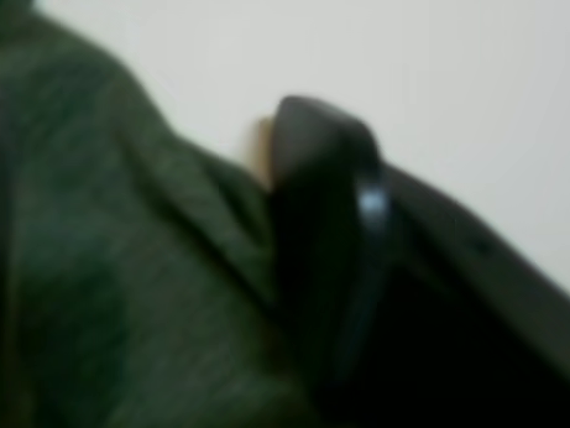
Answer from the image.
Find the distance between pixel (456, 77) and the camera. [metres] Answer: Roughly 0.116 m from the viewpoint.
what depth is pixel (233, 218) at
[metres] Answer: It's roughly 0.115 m from the lens.
If you stretched a string from pixel (308, 27) straight to pixel (480, 20), how long would it be? [metres] Answer: Roughly 0.027 m.
Camera distance of pixel (308, 27)? [metres] Answer: Looks like 0.121 m.
Could you work out the distance between pixel (456, 77) and pixel (335, 41)? [metres] Answer: I get 0.020 m.
